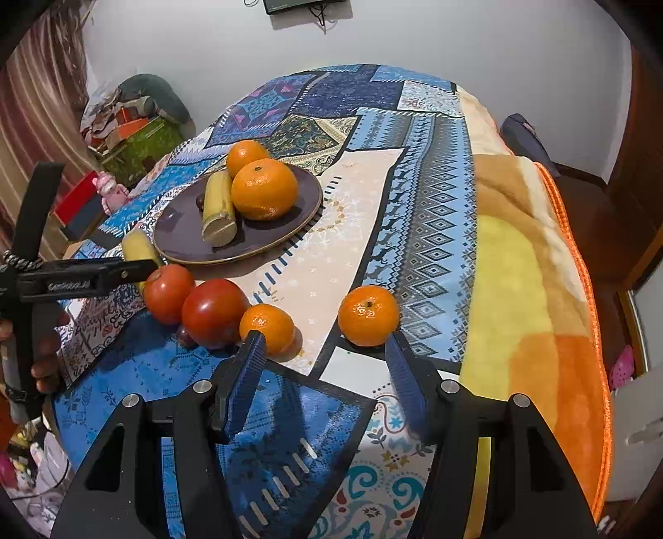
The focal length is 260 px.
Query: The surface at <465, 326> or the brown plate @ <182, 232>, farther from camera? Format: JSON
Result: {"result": "brown plate @ <182, 232>"}
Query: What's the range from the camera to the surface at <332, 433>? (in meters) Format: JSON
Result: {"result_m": 0.122}
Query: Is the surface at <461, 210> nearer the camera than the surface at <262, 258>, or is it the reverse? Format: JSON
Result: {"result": "surface at <461, 210>"}
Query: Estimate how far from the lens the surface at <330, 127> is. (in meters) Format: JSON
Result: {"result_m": 0.381}
